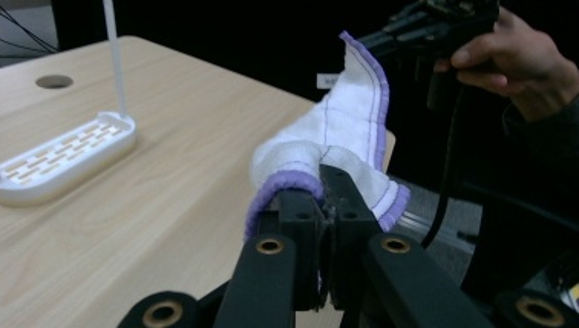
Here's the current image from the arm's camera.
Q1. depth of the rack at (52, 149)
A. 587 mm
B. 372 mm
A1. B

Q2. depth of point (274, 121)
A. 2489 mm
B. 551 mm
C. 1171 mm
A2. B

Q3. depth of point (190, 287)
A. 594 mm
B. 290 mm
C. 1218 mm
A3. B

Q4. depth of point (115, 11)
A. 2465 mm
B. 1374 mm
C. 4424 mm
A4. B

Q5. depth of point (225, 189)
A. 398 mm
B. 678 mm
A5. A

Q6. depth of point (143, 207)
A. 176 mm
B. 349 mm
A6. B

